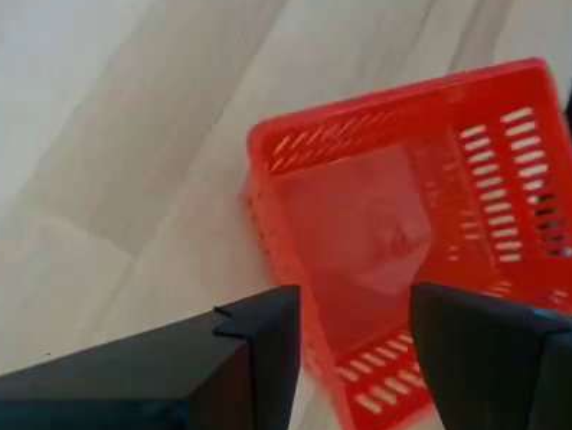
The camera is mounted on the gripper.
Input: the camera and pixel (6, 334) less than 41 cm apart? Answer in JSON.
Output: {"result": true}
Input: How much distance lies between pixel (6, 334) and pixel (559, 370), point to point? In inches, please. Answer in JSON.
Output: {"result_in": 7.5}
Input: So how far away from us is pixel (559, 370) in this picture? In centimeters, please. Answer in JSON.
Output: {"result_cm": 5.6}
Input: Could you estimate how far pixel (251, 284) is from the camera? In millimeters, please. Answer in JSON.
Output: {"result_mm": 223}
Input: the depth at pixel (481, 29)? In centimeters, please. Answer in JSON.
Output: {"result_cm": 30.6}
